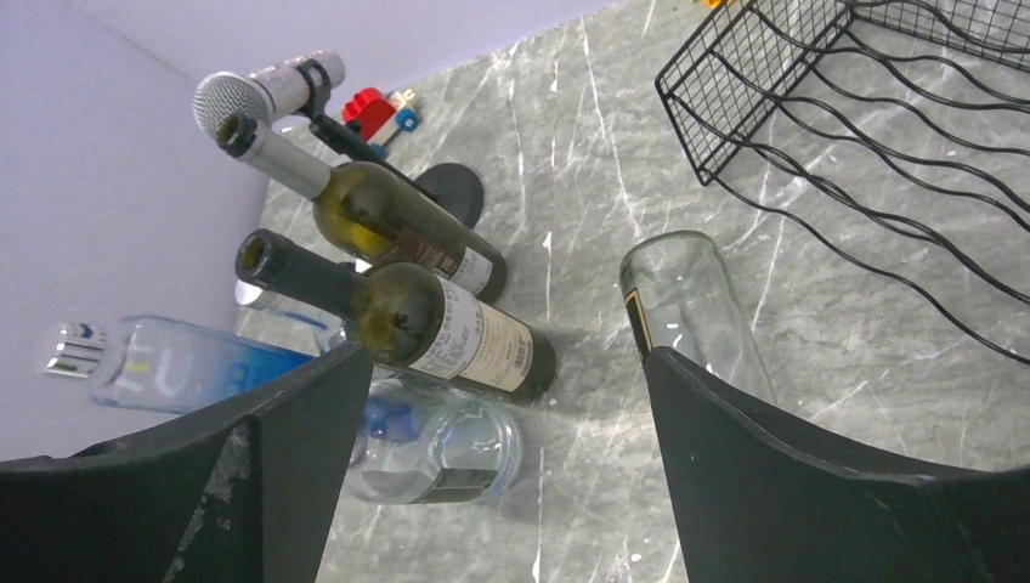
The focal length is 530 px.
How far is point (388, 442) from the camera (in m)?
0.363
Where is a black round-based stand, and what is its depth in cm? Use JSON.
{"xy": [448, 181], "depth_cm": 61.9}
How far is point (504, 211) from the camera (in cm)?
58.3
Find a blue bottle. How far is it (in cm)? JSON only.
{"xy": [159, 364], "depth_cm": 33.6}
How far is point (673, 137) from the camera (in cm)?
51.1
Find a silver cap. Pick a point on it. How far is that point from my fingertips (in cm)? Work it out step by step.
Where the fingertips would meet: pixel (504, 355), depth ≈ 14.9 cm
Silver cap: pixel (73, 340), depth ≈ 30.8 cm
Forward = object depth - fingertip depth = 30.8 - 14.9 = 15.9 cm
Right of the fingertips ≈ -26.1 cm
Down from the fingertips ≈ 1.2 cm
Straight-line distance = sqrt(forward^2 + right^2 + down^2) = sqrt(15.9^2 + (-26.1)^2 + 1.2^2) = 30.6 cm
